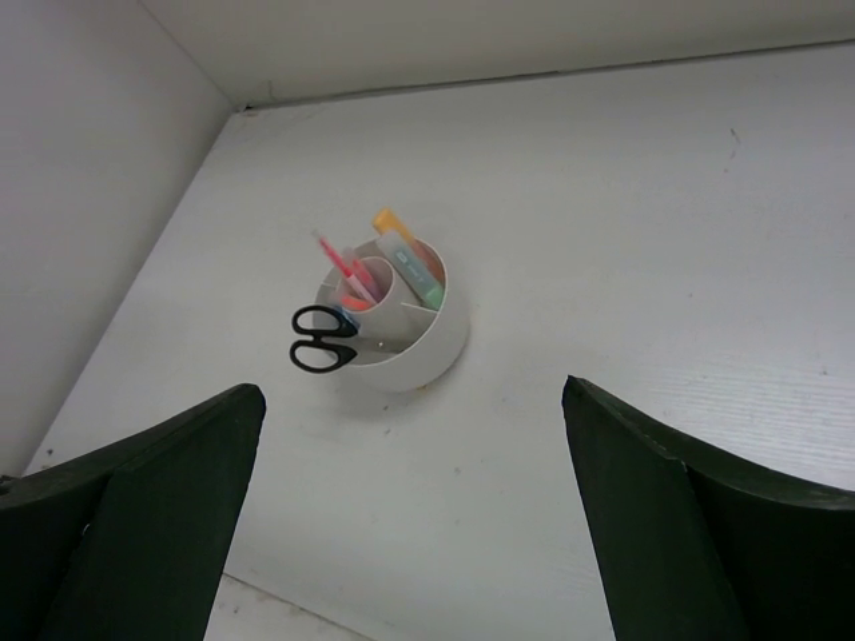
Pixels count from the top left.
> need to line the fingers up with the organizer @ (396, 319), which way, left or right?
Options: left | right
left
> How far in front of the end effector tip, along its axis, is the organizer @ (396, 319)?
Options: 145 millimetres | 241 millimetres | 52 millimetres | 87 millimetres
241 millimetres
